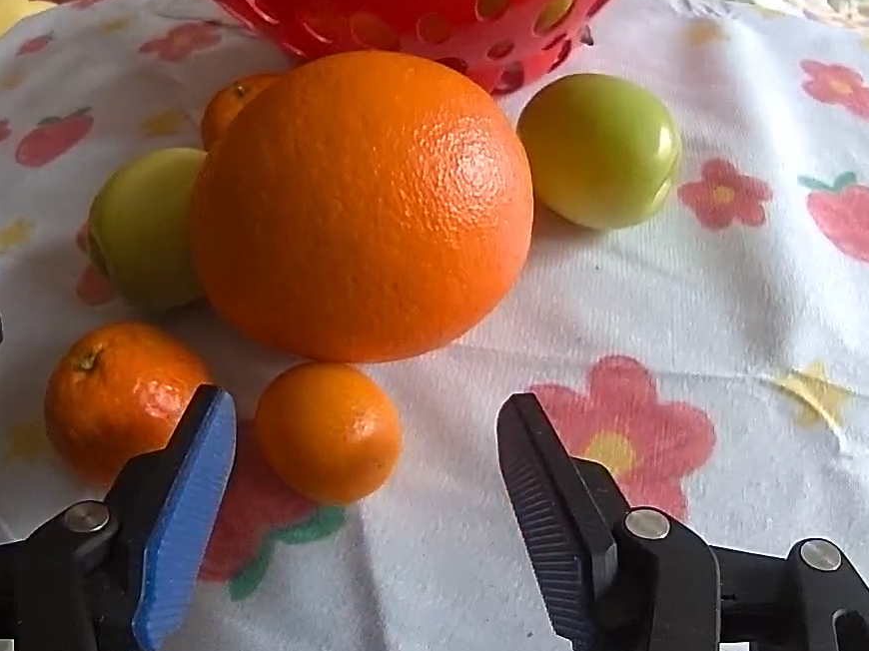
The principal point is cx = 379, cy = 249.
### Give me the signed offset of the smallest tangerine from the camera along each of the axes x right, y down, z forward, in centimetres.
(-0.8, 4.2, 13.2)

